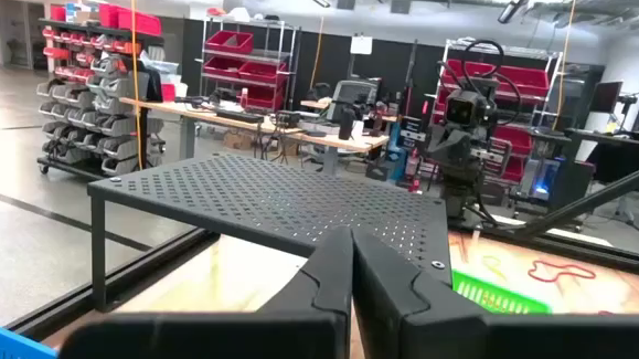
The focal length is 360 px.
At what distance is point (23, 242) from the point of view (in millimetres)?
1948

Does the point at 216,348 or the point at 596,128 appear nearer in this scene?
the point at 216,348

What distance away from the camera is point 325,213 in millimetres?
337

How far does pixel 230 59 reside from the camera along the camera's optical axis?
4.783 meters

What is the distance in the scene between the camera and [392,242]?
294 millimetres

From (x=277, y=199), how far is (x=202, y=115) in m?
2.078

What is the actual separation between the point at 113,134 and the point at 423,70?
3247mm

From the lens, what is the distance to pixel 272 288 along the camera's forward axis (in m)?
0.443

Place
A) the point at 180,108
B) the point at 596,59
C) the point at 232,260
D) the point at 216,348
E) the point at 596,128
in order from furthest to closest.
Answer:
the point at 596,59
the point at 596,128
the point at 180,108
the point at 232,260
the point at 216,348

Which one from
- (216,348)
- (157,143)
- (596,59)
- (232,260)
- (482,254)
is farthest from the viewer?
(596,59)

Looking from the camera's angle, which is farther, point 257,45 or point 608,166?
point 257,45

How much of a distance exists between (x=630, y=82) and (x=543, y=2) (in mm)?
1262

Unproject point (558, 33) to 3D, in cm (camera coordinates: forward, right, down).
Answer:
(404.6, 272.0, -165.5)

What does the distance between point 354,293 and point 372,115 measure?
2.521 metres

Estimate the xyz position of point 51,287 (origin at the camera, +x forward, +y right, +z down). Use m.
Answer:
(1.618, -1.236, 0.498)

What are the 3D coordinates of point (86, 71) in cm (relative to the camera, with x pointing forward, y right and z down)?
(269.8, -177.3, -82.3)

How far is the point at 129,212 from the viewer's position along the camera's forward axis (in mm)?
2535

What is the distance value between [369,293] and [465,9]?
195.82 inches

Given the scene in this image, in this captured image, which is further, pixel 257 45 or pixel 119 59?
pixel 257 45

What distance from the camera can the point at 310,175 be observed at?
1.526ft

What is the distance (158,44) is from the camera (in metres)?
2.756

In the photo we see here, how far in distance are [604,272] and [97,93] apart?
303.2 cm

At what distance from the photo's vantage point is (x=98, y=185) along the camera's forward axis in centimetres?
32.0
